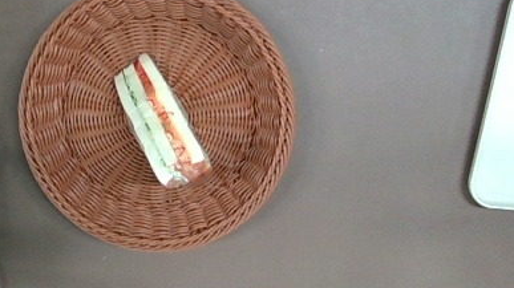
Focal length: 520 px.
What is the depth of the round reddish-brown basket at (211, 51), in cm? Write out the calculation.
True span ≈ 28.8 cm
Edges: (19, 114), (292, 114)
Span in the image = 292 - 19 = 273 px
Distance from the camera = focal length · true span / span in the image = 520 · 28.8 / 273 = 54.9 cm
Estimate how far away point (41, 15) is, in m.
0.570
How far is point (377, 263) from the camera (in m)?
0.643
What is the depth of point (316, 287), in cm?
65.1
